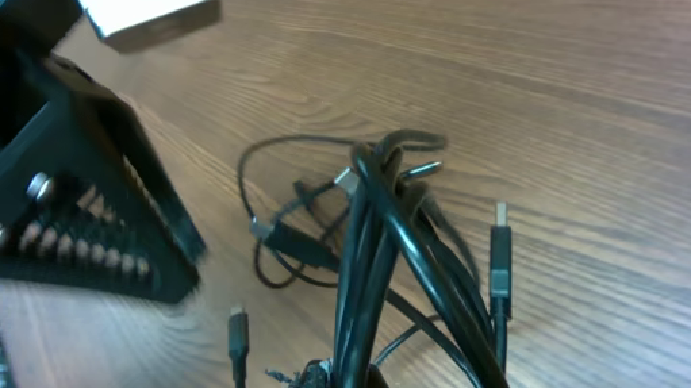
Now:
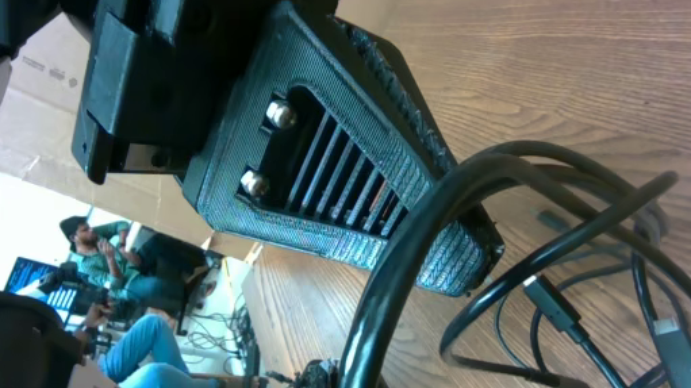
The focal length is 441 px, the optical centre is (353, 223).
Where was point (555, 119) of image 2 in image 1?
[337, 111]
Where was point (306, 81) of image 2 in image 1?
moved
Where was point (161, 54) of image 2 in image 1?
moved
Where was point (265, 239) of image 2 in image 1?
moved
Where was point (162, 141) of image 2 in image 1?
moved
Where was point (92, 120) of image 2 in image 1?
moved
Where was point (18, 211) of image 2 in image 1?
out of view
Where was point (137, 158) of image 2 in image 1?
moved
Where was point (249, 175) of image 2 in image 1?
moved
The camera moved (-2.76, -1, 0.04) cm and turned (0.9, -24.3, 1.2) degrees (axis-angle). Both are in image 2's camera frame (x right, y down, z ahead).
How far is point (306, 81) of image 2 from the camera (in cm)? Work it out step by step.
Match in image 1: it moved, so can't triangulate
Depth by eye: about 10.5 cm
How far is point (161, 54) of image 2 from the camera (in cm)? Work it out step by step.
Match in image 1: it moved, so can't triangulate
Depth by eye: about 10.3 cm
